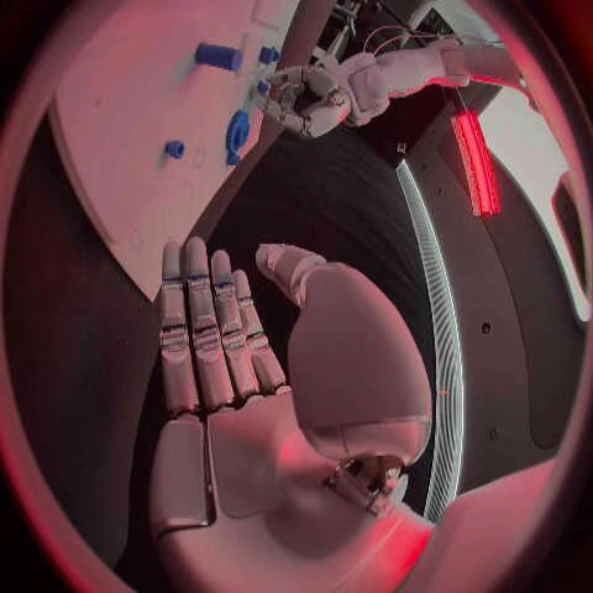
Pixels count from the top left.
Operator: For the spot at pixel [198, 157] and the spot at pixel [150, 236], which is farther from the camera?
Robot: The spot at pixel [198, 157]
Operator: Which sits further from the lens, the spot at pixel [414, 156] or the spot at pixel [145, 246]?
Robot: The spot at pixel [414, 156]
Operator: What is the true 3D distance from the spot at pixel [425, 194] to the spot at pixel [145, 246] (meters)?
Robot: 2.952 m
Operator: What's the spatial distance between the spot at pixel [414, 156] and the spot at pixel [183, 227] (meters)?
Robot: 3.541 m
Operator: Depth of the spot at pixel [183, 227] from the viewer (meters)?
Robot: 0.209 m
Operator: Give me the range from the camera to the spot at pixel [425, 194]. Answer in meters.
Robot: 1.811 m
Operator: For this image, determine the depth of the spot at pixel [255, 121]. Answer in meters.
Robot: 0.279 m
